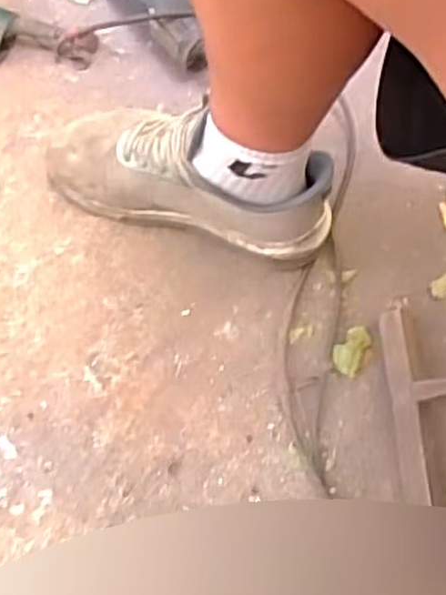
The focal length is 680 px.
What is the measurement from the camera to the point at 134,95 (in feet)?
2.69

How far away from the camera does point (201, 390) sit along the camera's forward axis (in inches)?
28.00

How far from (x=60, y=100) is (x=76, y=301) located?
25.3 centimetres

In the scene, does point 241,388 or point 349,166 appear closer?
point 241,388

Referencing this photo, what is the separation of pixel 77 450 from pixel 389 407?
0.32 m

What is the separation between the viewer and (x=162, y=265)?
0.75m

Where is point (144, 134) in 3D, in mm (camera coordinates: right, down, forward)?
(-83, -165, 707)

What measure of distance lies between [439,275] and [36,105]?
0.49 m

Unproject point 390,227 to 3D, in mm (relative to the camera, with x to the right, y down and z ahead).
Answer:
(182, -75, 809)

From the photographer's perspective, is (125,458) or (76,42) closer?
(125,458)

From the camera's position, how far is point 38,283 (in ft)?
2.39

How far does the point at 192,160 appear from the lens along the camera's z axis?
2.138ft

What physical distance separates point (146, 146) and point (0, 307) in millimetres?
229

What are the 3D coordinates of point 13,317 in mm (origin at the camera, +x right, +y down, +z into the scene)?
(-225, 22, 709)

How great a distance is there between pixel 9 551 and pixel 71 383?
0.18m

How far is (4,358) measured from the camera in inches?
27.28

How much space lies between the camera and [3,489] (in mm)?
651

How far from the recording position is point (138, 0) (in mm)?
801

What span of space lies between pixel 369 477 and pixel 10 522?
362 millimetres

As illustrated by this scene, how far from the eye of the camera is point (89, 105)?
0.81 metres

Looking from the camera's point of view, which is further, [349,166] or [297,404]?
[349,166]
